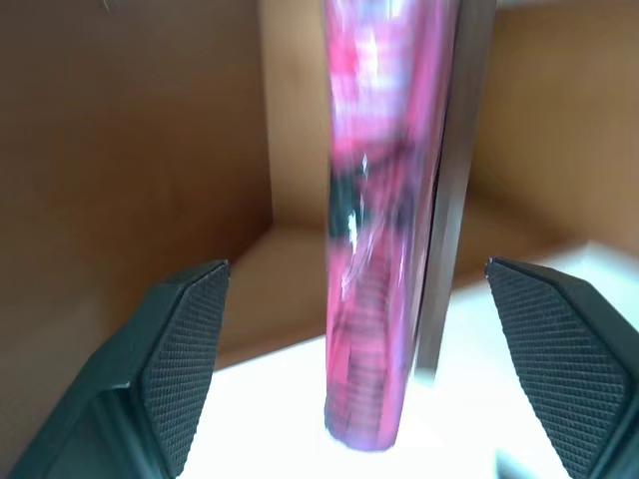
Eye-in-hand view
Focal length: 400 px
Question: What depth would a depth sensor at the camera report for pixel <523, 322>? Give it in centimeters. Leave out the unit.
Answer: 8.8

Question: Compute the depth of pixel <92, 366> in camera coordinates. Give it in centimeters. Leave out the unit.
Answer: 6.2

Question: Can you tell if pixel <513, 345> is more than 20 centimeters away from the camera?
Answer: No.

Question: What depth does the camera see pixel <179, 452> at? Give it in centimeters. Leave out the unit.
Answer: 7.1

